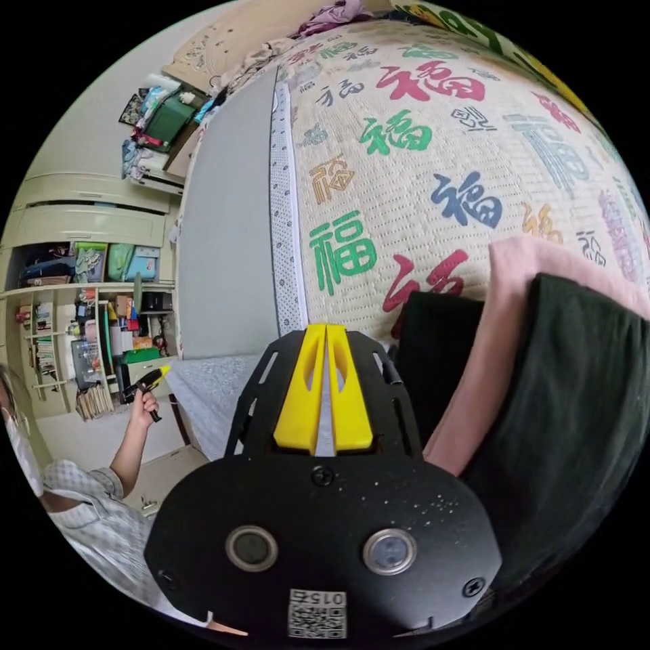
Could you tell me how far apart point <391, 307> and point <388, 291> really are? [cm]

1.8 centimeters

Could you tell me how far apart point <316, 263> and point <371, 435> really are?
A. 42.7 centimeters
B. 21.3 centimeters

B

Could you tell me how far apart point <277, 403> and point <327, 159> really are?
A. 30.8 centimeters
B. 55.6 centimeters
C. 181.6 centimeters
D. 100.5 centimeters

A

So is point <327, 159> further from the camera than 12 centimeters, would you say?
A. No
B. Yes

B

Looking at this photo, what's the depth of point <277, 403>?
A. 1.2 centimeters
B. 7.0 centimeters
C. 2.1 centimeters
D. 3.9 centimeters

B

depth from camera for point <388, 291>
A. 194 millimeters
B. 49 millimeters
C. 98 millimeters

A

